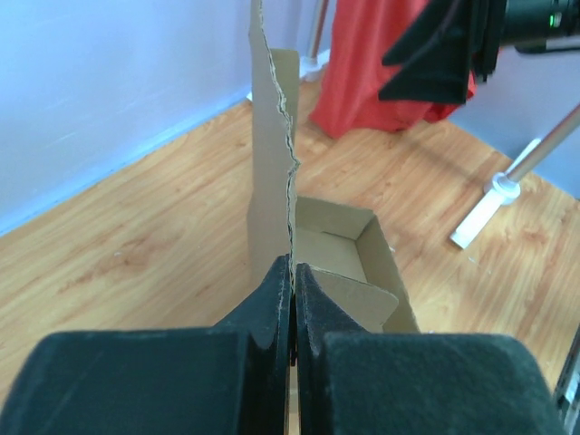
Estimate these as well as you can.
From this vantage point, how far off is pixel <46, 257>?
Options: 34.5 inches | 19.3 inches
19.3 inches
From this vantage point, how far off is pixel <417, 33>?
Options: 7.8 inches | 2.4 inches | 4.3 inches | 14.1 inches
14.1 inches
From this vantage point, how far off is pixel <482, 125>?
Options: 12.2 inches | 51.5 inches | 19.7 inches | 31.9 inches
31.9 inches
